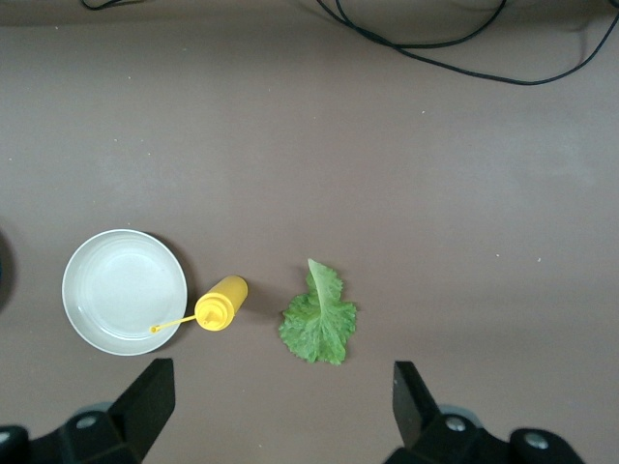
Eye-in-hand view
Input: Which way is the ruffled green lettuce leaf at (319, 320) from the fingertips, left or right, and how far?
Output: right: 0.026 meters
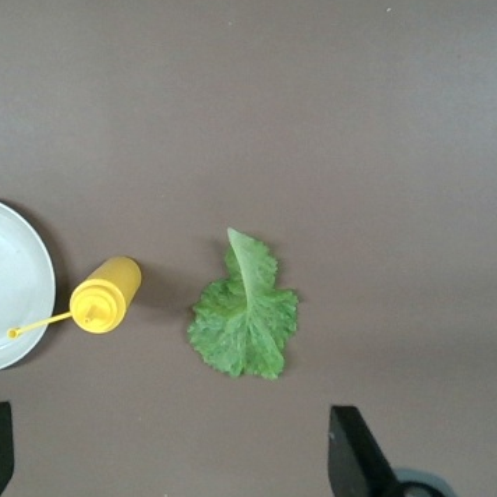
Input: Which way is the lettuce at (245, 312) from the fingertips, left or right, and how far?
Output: right: 0.050 meters
